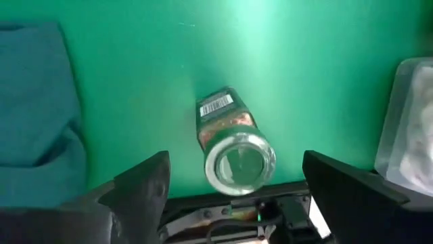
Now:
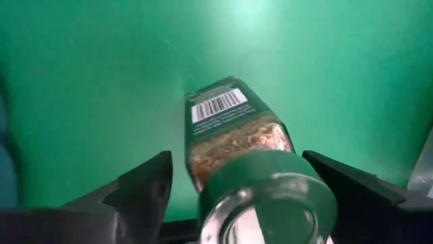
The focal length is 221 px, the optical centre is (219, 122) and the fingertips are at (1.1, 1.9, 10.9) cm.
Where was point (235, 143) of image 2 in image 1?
[223, 124]
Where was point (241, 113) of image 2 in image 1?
[228, 109]
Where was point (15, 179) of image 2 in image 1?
[85, 163]
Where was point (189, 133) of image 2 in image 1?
[199, 122]
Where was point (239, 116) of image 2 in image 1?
[227, 110]
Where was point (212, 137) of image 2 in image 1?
[211, 122]
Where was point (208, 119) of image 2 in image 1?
[209, 113]
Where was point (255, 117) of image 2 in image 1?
[235, 110]
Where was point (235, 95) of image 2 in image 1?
[226, 99]
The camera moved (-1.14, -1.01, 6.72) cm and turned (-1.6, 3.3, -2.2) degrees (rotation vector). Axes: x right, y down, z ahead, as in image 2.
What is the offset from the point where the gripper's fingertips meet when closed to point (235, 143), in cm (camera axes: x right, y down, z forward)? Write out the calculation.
Same point in image 1: (223, 124)
Lens distortion: small
With the camera's turn undone = (223, 124) rotated by (1.6, -3.3, 2.2) degrees = (210, 118)
Shift in x = 210 - 235 = -25 px
Pixels from centre = 210 - 219 = -9 px
Depth = (focal length * move right - pixels from centre * move ahead) / shift = (221 * (-1.14) - (-9) * 6.72) / (-25) = (-251.94 - (-60.48)) / (-25) = -191.46 / (-25) = 7.7 cm
Right of the camera = (x - centre x) * depth / focal length = (235 - 219) * 7.7 / 221 = 0.6 cm
Down from the camera = (y - centre y) * depth / focal length = (143 - 122) * 7.7 / 221 = 0.7 cm
Offset = (right, down, depth) - fingertips = (0.6, 0.7, 7.7) - (1.1, 1.9, 10.9) = (-0.5, -1.2, -3.2) cm
Would the fingertips close on that exact spot? no
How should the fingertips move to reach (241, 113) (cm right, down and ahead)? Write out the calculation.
Same point in image 1: (228, 109)
Lens distortion: small
With the camera's turn undone = (228, 109) rotated by (1.6, -3.3, 2.2) degrees = (216, 103)
Shift in x = 216 - 241 = -25 px
Pixels from centre = 216 - 219 = -3 px
Depth = (focal length * move right - pixels from centre * move ahead) / shift = (221 * (-1.14) - (-3) * 6.72) / (-25) = (-251.94 - (-20.16)) / (-25) = -231.78 / (-25) = 9.3 cm
Right of the camera = (x - centre x) * depth / focal length = (241 - 219) * 9.3 / 221 = 0.9 cm
Down from the camera = (y - centre y) * depth / focal length = (113 - 122) * 9.3 / 221 = -0.4 cm
Offset = (right, down, depth) - fingertips = (0.9, -0.4, 9.3) - (1.1, 1.9, 10.9) = (-0.2, -2.3, -1.6) cm
Would the fingertips close on that exact spot? no
